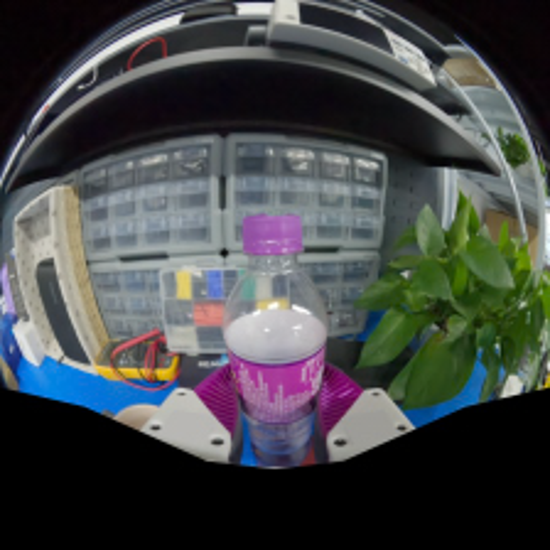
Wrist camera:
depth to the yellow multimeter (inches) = 10.9
